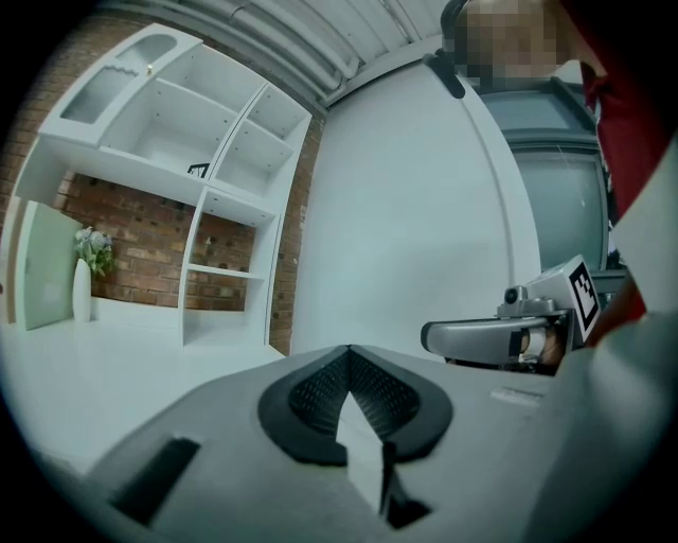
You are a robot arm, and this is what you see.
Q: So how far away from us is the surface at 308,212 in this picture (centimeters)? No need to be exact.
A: 105 centimeters.
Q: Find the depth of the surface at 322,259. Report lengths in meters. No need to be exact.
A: 0.89 meters.
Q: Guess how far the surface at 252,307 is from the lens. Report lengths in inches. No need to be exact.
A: 24 inches.
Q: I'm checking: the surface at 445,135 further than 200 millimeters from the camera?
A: Yes.
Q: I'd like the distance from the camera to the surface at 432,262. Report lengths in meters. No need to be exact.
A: 0.53 meters.
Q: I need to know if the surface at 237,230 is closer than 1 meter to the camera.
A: Yes.
